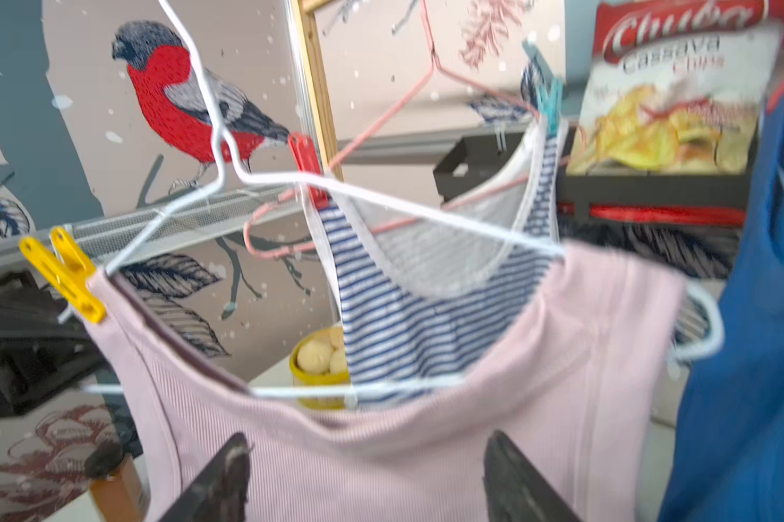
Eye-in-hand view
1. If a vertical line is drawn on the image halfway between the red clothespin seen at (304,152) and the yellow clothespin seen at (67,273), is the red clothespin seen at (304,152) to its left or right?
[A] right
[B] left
A
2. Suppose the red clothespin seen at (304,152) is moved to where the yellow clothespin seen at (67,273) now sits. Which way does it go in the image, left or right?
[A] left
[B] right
A
